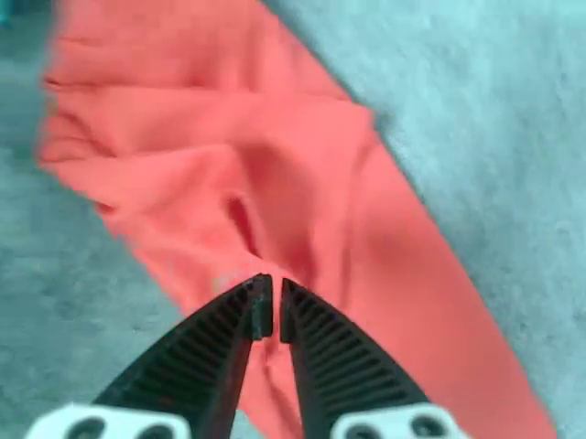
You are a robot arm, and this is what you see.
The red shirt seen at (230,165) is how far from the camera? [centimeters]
18.4 centimeters.
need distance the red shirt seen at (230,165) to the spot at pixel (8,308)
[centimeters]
13.2 centimeters.
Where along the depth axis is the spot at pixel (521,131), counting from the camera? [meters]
0.190 meters.
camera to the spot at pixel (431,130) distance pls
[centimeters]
18.7 centimeters.
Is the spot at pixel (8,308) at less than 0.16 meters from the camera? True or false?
False.
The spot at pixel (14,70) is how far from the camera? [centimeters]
17.0 centimeters.
